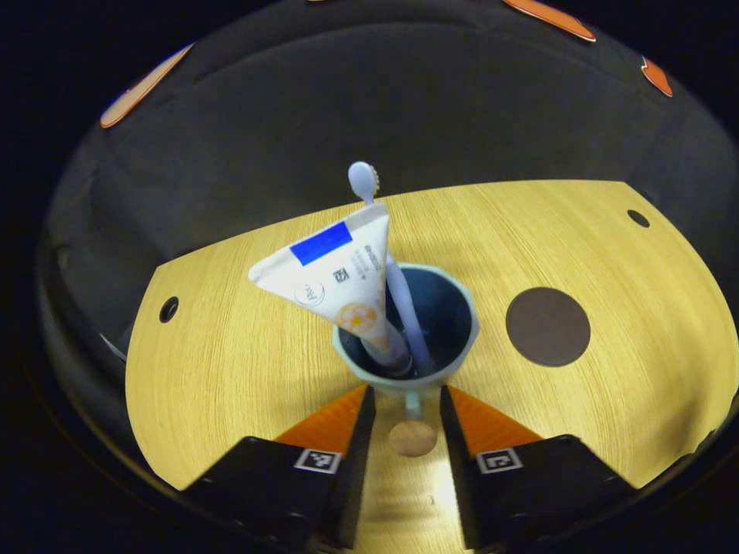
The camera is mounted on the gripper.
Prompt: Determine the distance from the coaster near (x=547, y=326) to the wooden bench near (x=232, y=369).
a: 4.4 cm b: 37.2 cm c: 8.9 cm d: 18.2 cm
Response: b: 37.2 cm

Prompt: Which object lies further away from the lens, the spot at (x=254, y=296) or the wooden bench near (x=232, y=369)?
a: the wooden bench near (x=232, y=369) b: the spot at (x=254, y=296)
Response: b: the spot at (x=254, y=296)

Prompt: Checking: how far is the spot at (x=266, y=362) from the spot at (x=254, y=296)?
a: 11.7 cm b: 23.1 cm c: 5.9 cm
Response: a: 11.7 cm

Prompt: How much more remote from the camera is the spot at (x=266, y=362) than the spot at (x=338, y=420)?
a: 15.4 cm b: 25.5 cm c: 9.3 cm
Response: a: 15.4 cm

